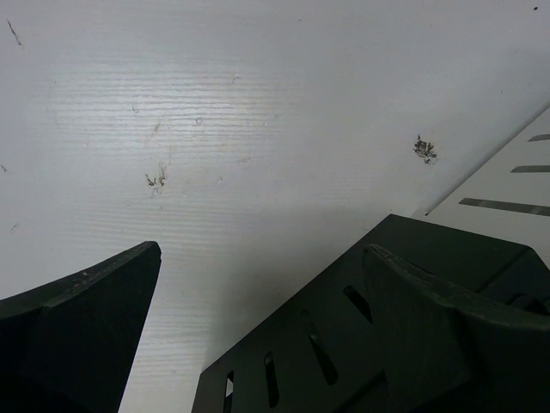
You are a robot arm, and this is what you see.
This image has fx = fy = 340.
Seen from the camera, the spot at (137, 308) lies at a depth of 5.0 in.
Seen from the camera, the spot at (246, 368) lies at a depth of 8.3 in.
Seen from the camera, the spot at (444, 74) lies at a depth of 9.7 in.
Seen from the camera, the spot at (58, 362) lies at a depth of 3.2 in.
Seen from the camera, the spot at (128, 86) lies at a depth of 9.0 in.
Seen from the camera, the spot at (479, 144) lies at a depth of 10.0 in.
